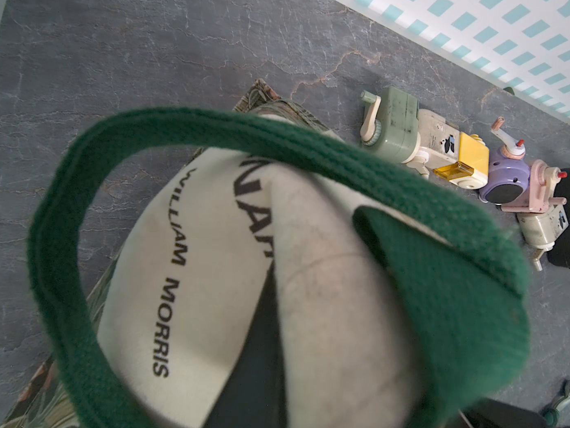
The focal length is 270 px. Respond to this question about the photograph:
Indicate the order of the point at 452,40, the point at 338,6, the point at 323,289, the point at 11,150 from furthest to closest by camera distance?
the point at 452,40 > the point at 338,6 > the point at 11,150 > the point at 323,289

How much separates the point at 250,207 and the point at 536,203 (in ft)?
1.856

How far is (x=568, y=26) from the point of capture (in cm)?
44.6

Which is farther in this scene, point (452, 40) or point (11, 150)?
point (452, 40)

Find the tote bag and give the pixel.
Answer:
[194, 283]

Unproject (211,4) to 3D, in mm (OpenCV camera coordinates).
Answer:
(-88, -236, 325)

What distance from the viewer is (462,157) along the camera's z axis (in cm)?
39.8

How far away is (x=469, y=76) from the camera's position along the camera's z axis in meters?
0.500

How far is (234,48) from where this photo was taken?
12.98 inches

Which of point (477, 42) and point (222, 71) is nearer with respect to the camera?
point (222, 71)

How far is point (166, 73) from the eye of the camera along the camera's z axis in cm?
29.7

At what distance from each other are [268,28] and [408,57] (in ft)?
0.838

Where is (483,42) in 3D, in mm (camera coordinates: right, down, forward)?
(370, -298, 486)

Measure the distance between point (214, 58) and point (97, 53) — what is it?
0.115m

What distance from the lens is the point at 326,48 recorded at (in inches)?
15.13

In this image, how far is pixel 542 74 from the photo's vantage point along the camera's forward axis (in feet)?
1.817

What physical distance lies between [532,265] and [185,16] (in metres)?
0.710

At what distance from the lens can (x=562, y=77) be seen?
1.834 ft
